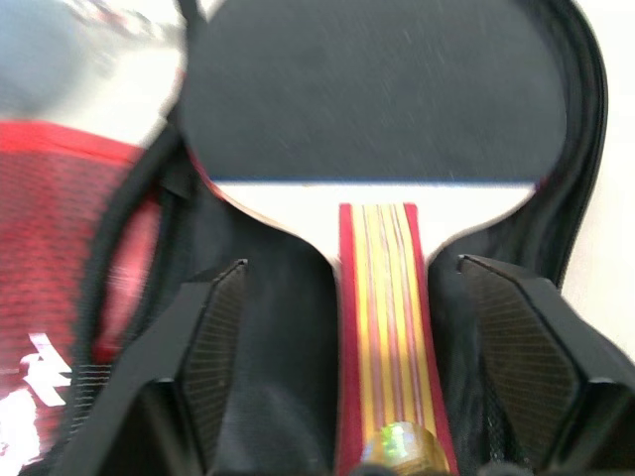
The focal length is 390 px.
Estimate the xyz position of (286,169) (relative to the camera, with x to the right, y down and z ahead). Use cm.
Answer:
(-0.9, -2.4, 13.6)

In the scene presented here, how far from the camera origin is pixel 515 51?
0.154m

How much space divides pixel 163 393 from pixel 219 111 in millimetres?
111

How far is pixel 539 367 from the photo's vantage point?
71mm

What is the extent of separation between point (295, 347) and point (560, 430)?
0.083 m

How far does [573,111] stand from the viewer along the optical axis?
0.159m

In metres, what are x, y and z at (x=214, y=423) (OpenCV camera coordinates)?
(-0.019, 0.036, 0.076)

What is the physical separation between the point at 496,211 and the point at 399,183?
0.114 ft

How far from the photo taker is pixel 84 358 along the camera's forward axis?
13.3 cm

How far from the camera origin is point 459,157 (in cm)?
13.9

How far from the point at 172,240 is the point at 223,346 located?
3.15 inches

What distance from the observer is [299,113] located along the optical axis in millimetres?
145

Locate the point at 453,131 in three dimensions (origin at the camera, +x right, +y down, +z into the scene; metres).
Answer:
(0.052, -0.039, 0.143)

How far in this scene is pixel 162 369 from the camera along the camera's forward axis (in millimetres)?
61

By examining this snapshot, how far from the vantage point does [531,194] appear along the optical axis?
138 millimetres

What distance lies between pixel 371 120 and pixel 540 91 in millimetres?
68

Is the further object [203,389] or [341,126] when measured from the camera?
[341,126]

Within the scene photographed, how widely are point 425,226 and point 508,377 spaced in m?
0.057

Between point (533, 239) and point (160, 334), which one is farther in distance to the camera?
point (533, 239)

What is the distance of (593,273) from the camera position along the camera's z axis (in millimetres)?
149

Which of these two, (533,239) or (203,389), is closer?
(203,389)
